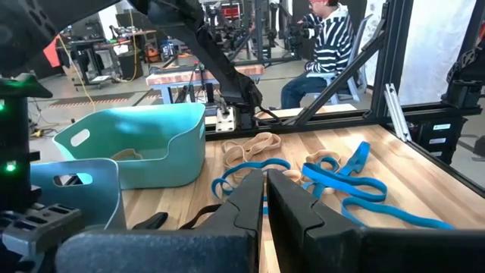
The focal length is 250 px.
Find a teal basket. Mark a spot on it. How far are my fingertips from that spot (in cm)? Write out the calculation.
Where the fingertips would meet: at (266, 181), depth ~ 11.0 cm
Teal basket: at (161, 130), depth ~ 60.2 cm
Forward = object depth - fingertip depth = 60.2 - 11.0 = 49.2 cm
Right of the fingertips ~ -21.4 cm
Down from the fingertips ~ -4.0 cm
Total distance = sqrt(forward**2 + right**2 + down**2) = sqrt(49.2**2 + (-21.4)**2 + (-4.0)**2) = 53.8 cm
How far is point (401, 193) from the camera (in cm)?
41.1
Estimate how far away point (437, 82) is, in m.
2.083
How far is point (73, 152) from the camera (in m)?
0.486
